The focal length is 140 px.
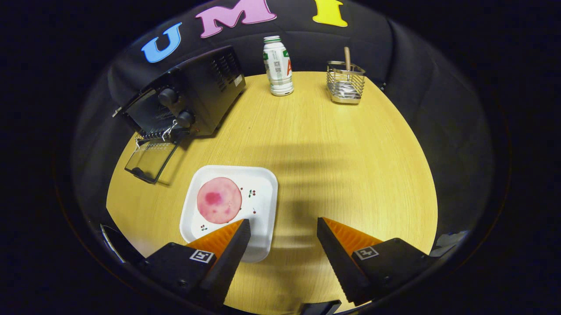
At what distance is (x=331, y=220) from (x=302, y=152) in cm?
13.7

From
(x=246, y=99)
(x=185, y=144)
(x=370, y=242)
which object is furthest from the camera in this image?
(x=246, y=99)

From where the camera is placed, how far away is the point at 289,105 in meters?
0.32

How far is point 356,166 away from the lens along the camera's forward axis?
20.5 centimetres

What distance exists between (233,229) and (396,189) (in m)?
0.23

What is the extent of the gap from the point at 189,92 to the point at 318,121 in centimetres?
25.2

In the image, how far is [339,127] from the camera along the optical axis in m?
0.26

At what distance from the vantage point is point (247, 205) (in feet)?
0.64

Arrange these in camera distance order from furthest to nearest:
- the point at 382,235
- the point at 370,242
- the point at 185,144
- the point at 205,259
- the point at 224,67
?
the point at 185,144, the point at 224,67, the point at 382,235, the point at 370,242, the point at 205,259

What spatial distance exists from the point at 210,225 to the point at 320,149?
226 millimetres

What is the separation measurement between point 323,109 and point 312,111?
0.089ft

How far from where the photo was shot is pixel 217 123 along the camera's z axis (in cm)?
27.7

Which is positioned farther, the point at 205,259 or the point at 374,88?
the point at 374,88

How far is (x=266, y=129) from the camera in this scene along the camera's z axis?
0.28m

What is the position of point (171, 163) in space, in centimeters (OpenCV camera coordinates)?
(-27.2, 0.1, 26.9)

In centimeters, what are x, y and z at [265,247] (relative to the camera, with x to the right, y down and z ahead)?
(-2.5, 12.7, 15.7)

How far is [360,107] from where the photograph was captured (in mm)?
285

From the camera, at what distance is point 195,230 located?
177 millimetres

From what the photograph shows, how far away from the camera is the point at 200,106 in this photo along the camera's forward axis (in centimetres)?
21.5

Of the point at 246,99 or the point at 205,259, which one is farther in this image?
the point at 246,99

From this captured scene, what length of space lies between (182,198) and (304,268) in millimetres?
245

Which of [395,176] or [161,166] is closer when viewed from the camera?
[395,176]

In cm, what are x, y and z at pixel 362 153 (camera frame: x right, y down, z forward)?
(13.2, -1.9, 21.7)
